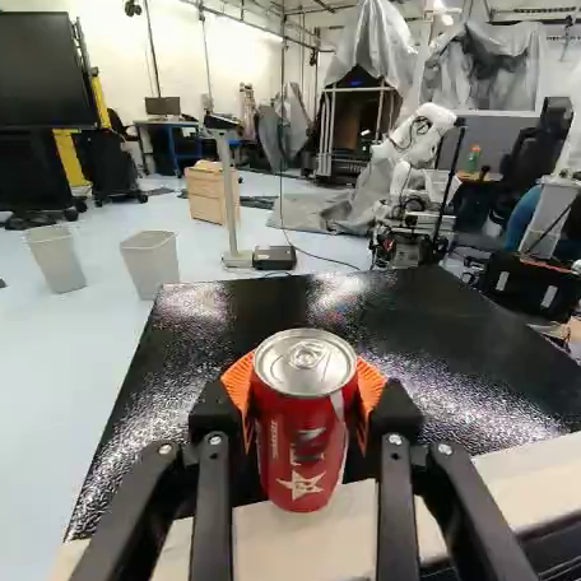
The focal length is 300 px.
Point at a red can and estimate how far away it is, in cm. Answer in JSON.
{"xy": [305, 384], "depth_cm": 15.0}
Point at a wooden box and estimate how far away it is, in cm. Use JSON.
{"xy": [203, 179], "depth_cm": 324.8}
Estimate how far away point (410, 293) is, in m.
0.46
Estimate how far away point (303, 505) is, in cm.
18.5
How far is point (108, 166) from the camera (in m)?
3.97
